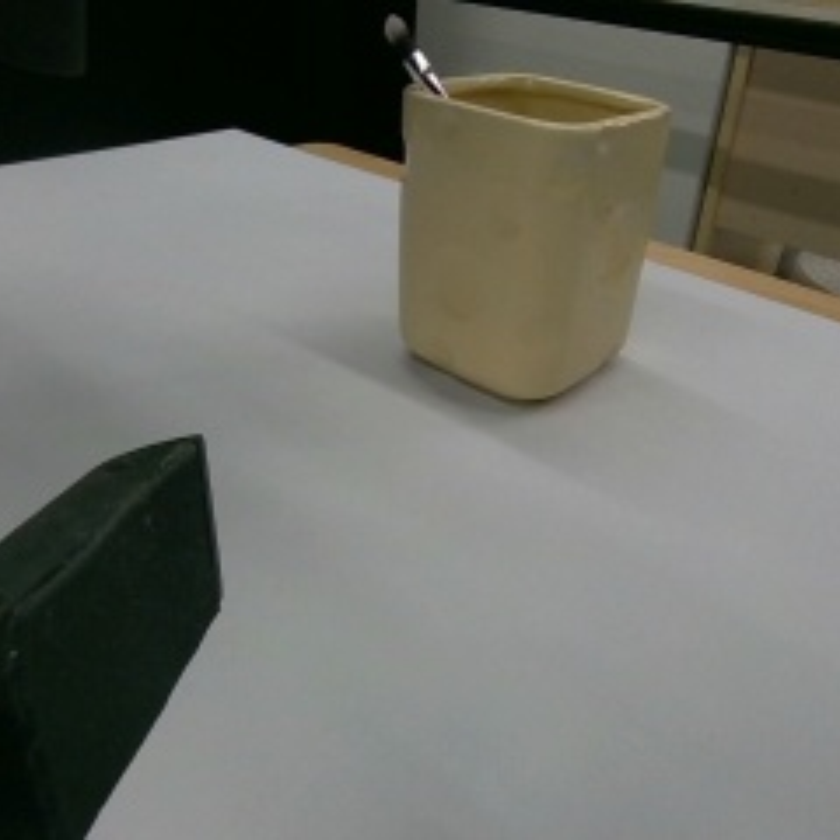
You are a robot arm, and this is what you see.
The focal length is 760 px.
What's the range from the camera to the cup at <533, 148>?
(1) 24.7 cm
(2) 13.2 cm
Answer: (1)
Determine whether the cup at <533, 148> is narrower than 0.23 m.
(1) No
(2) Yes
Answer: (2)
